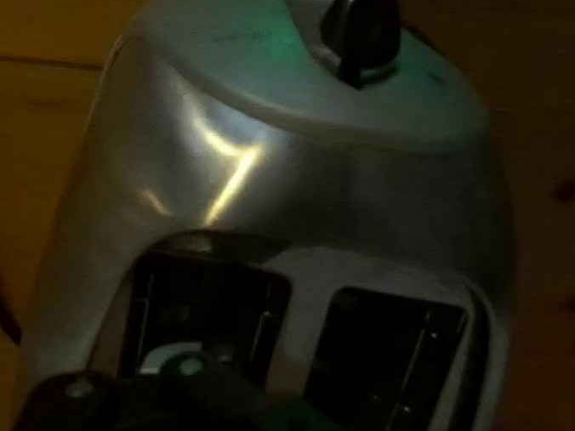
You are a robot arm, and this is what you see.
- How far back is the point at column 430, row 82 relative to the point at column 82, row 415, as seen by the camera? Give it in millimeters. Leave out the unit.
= 68
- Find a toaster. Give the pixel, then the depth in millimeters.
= column 282, row 143, 146 mm
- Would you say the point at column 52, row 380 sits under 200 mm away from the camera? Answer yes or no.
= Yes
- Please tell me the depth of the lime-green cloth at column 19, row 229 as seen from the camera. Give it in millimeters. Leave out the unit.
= Not in frame
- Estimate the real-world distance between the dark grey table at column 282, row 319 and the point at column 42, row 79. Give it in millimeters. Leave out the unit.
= Not in frame
